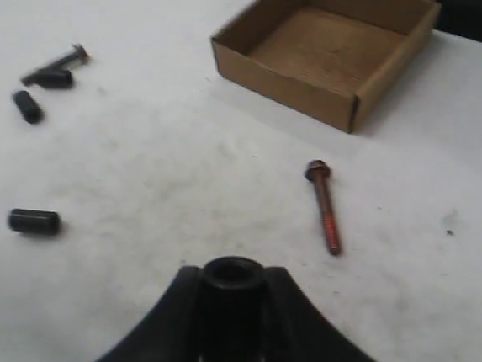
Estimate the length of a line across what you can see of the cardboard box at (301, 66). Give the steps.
Actual size ≈ 17.3 cm
Edges: (217, 66), (405, 66)
Apparent size = 405 − 217 = 188 px
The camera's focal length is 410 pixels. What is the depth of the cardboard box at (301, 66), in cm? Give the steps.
Depth = focal length × actual size ÷ apparent size = 410 × 17.3 ÷ 188 = 37.7 cm
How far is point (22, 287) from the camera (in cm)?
29.8
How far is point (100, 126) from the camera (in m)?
0.39
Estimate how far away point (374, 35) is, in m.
0.42
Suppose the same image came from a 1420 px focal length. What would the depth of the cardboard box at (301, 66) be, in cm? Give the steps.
Depth = focal length × actual size ÷ apparent size = 1420 × 17.3 ÷ 188 = 130.7 cm
